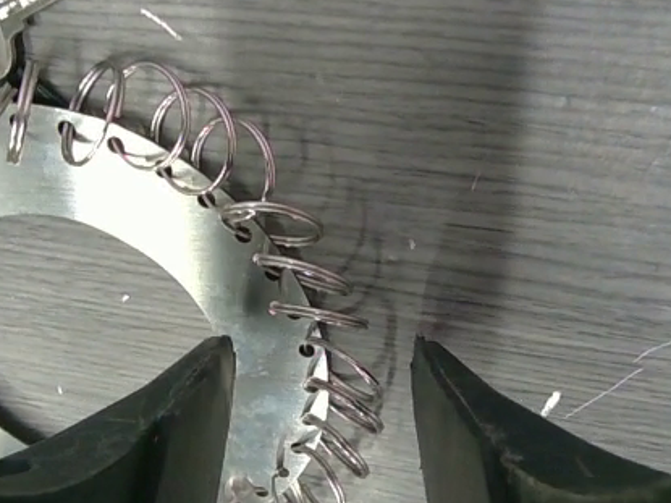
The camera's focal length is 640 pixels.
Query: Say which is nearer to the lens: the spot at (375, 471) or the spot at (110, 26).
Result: spot at (110, 26)
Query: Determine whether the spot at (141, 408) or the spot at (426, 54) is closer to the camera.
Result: spot at (141, 408)
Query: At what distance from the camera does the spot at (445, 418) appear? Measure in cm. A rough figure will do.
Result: 11
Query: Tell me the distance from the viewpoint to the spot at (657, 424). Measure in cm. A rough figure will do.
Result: 15
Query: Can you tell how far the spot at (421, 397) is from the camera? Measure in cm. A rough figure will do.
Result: 14
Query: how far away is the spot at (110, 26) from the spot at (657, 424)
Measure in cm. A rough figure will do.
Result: 15
